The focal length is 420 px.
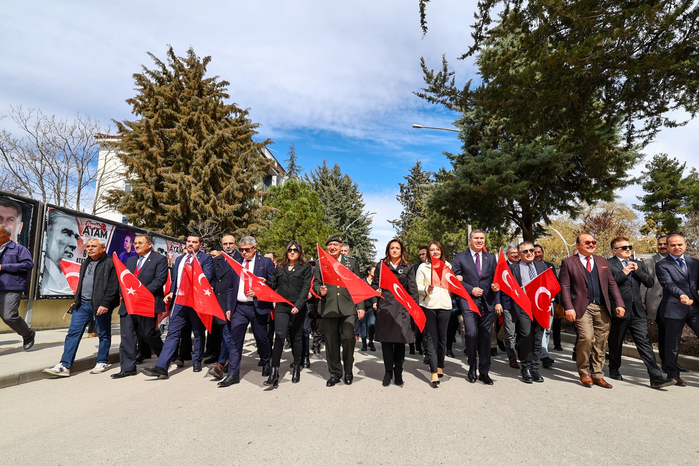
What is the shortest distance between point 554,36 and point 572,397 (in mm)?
6880

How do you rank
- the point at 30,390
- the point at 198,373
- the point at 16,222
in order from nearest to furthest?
the point at 30,390
the point at 198,373
the point at 16,222

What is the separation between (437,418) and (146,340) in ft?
16.0

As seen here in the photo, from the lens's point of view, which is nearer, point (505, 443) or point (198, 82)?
point (505, 443)

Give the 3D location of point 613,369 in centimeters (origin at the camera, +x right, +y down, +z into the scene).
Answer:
(398, 205, 599)

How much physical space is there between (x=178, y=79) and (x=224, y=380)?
22948mm

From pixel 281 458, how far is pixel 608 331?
487cm

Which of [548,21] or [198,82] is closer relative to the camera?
[548,21]

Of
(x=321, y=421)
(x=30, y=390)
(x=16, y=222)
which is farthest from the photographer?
(x=16, y=222)

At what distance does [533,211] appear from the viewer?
57.0 feet

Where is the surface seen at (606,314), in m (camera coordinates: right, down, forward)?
(3.66, 1.16, 5.71)

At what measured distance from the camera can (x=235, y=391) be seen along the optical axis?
18.0 feet

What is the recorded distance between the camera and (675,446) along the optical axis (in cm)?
325

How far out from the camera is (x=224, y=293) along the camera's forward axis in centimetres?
687

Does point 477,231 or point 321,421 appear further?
point 477,231

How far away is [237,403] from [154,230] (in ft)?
65.8

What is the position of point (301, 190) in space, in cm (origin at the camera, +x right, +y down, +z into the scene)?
(-407, -364, 3693)

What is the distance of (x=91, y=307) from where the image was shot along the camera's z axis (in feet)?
21.8

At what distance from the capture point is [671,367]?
214 inches

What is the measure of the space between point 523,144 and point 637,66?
8.41 m

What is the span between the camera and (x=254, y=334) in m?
6.04

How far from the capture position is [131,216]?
22.9 meters

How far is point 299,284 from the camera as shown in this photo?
6263 millimetres
